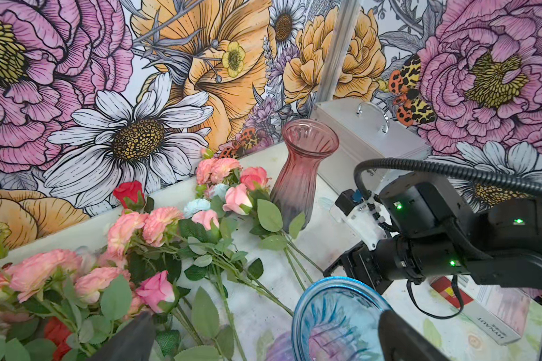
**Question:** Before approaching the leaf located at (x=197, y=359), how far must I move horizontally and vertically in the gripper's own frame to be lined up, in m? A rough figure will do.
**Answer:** 0.09 to the left, 0.23 down

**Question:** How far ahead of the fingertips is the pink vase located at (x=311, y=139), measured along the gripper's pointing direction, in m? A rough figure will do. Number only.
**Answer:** 0.34

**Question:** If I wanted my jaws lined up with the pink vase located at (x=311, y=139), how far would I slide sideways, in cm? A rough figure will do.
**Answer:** 7 to the right

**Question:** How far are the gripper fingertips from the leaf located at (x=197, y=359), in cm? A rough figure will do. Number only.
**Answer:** 27

